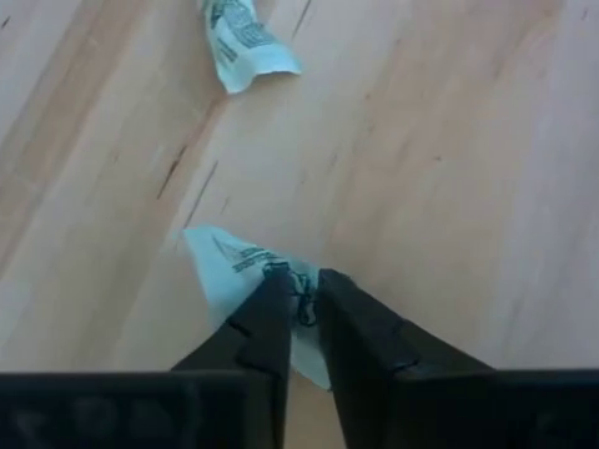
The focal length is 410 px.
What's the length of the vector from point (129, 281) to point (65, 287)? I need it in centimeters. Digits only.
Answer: 1.9
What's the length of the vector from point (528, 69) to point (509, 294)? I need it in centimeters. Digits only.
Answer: 6.5
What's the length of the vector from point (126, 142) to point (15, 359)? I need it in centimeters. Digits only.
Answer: 6.8
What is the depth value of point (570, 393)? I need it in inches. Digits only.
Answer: 1.4
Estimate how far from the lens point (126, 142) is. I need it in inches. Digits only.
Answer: 4.7
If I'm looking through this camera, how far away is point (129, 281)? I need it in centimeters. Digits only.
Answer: 10.9
